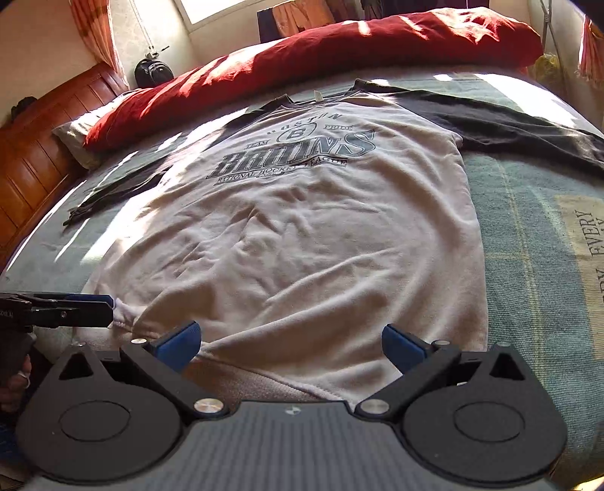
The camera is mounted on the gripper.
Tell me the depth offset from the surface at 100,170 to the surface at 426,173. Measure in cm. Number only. -69.0
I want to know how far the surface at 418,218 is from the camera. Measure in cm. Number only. 20.8
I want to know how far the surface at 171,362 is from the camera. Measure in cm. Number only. 9.6
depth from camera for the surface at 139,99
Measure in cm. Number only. 97.4
